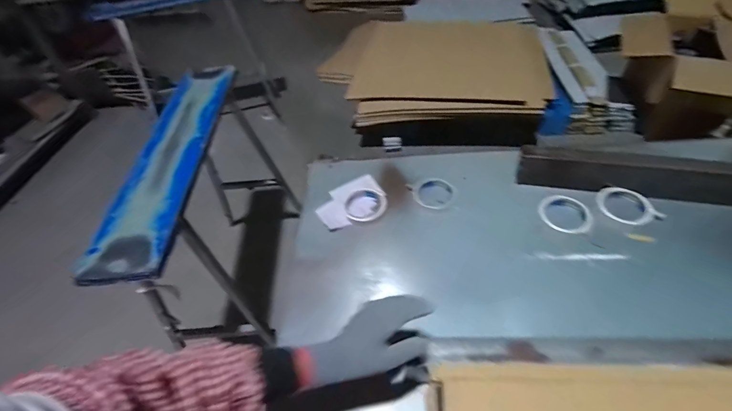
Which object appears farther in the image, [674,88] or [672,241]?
[674,88]

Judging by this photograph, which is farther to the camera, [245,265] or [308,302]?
[245,265]

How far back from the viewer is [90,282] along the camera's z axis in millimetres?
724

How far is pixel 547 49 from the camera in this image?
2156 millimetres

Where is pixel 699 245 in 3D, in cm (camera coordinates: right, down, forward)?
(57.0, 6.9, 62.0)

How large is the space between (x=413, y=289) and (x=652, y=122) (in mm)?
1601

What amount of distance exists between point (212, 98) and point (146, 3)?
145.0 cm

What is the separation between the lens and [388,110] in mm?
2057

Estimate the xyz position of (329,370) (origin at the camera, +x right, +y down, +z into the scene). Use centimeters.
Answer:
(-4.3, 19.2, 42.3)

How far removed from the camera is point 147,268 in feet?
2.455

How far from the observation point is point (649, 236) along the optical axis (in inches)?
25.59

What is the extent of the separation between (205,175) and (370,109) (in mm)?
994

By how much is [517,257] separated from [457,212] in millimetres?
144

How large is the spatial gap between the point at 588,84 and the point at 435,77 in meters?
0.830

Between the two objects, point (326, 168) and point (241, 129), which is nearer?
point (326, 168)

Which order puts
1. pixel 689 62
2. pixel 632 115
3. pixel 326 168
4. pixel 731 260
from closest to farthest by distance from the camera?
pixel 731 260
pixel 326 168
pixel 689 62
pixel 632 115

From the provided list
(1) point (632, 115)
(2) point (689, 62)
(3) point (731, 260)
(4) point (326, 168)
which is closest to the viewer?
(3) point (731, 260)

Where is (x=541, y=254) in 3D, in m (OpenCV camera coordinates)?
(0.332, 0.093, 0.686)

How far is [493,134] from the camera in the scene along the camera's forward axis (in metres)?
1.929

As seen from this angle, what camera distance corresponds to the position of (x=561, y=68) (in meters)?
2.040

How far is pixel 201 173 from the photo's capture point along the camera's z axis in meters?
1.488

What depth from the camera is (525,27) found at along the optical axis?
2.362 meters

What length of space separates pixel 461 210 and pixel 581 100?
1.614 meters
